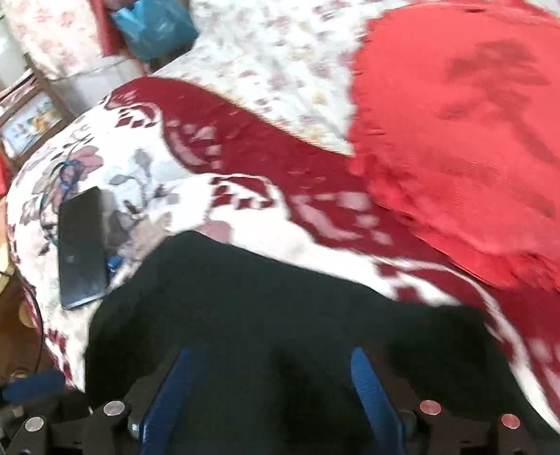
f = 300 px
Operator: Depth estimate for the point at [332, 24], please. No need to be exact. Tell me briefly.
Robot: Approximately 0.41 m.
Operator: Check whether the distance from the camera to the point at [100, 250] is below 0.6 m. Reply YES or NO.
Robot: YES.
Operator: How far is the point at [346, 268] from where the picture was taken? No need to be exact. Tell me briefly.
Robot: Roughly 0.23 m from the viewpoint.
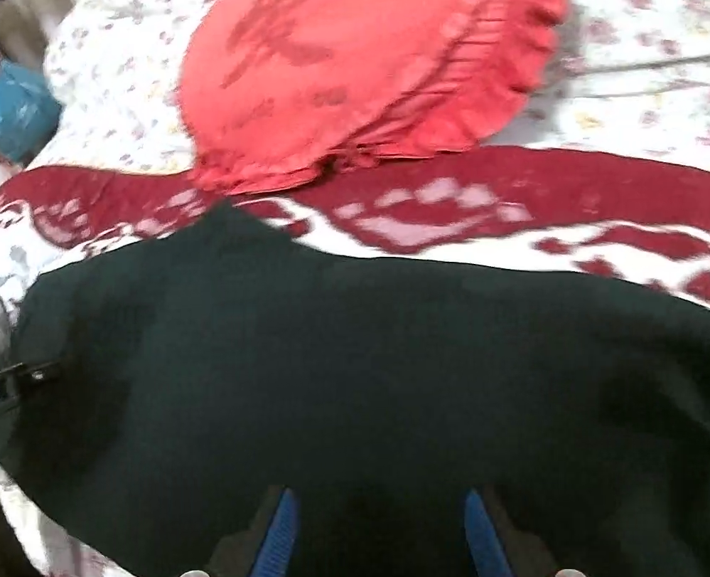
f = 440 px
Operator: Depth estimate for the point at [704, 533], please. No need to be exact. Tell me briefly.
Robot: Approximately 0.08 m.
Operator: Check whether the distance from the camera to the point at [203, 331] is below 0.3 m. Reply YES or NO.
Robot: YES.
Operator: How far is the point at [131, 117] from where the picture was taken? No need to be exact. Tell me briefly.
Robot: Roughly 0.62 m from the viewpoint.
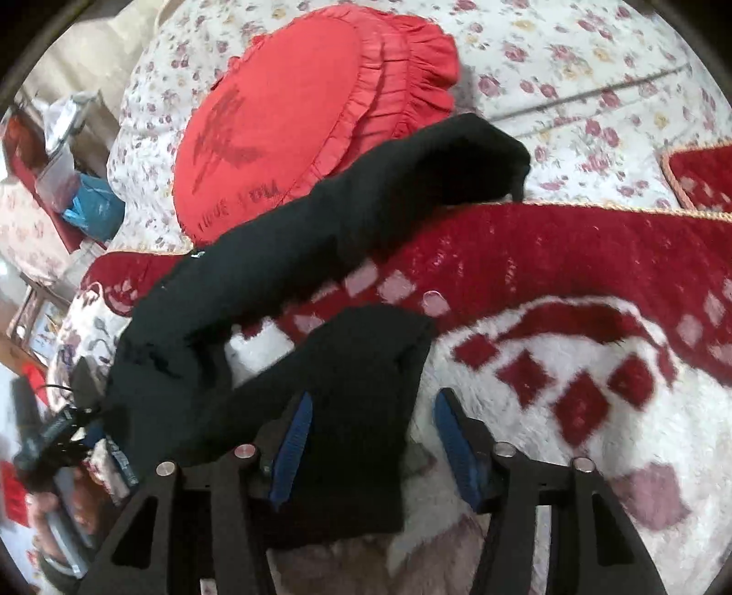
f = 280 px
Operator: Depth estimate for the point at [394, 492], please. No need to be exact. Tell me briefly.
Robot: Approximately 0.10 m.
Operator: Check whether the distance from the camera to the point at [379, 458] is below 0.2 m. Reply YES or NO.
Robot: YES.
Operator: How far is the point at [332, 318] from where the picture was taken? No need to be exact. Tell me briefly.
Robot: Roughly 0.16 m from the viewpoint.
